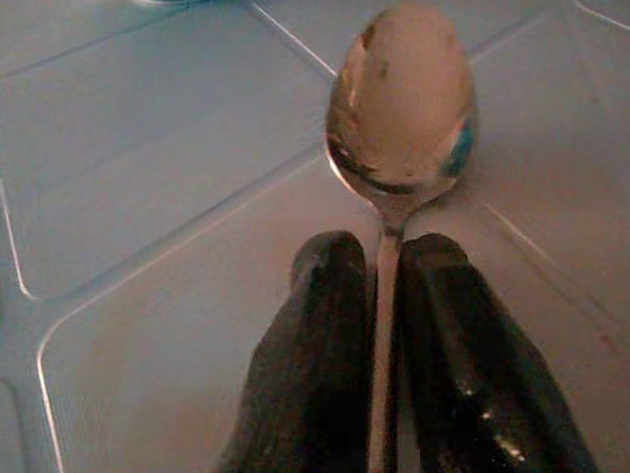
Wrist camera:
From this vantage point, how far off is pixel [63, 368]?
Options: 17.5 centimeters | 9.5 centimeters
9.5 centimeters
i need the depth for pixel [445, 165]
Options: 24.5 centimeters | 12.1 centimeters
12.1 centimeters
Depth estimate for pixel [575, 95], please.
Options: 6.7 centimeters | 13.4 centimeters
13.4 centimeters
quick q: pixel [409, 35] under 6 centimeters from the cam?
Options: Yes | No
No
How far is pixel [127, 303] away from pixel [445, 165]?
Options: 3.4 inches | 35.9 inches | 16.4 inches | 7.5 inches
3.4 inches
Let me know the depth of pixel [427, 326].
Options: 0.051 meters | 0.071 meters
0.071 meters
